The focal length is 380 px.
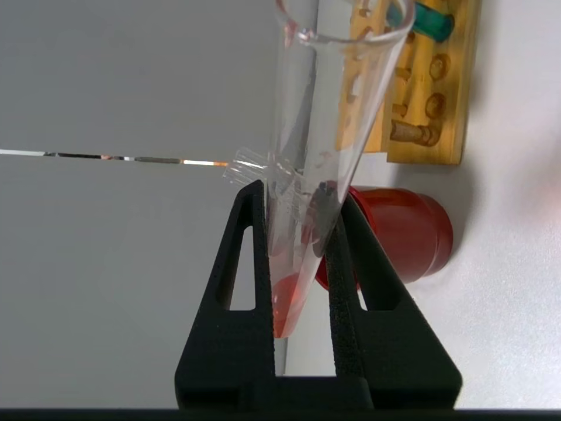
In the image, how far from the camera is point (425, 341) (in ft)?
0.24

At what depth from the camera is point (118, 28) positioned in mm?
360

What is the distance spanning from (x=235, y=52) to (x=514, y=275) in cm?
34.5

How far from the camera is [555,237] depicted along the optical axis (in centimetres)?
24.2

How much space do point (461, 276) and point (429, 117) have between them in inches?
4.94

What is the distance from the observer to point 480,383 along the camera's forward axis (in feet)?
0.93

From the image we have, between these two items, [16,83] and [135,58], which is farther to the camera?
[135,58]

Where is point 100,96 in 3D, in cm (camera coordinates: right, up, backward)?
(-17.8, 11.3, -36.2)

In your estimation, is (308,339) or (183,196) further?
(308,339)

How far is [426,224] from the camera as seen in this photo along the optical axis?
280 millimetres

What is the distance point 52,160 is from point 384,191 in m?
0.31

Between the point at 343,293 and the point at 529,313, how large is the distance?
0.23 meters

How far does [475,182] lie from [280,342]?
0.33 meters

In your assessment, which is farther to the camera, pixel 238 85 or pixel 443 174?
pixel 238 85

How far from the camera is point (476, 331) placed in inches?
11.24

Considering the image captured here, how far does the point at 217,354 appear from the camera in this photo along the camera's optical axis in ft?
0.24

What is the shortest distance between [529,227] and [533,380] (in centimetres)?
10.0

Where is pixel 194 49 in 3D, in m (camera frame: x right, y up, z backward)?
(-0.093, 0.173, -0.400)

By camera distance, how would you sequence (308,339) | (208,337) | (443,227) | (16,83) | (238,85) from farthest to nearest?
(308,339)
(238,85)
(16,83)
(443,227)
(208,337)

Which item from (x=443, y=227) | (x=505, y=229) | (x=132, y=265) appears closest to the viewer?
(x=505, y=229)

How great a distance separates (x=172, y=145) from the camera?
40.5 cm

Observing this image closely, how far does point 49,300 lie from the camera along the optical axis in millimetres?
366

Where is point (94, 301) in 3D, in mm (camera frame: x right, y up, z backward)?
(-196, -96, -388)
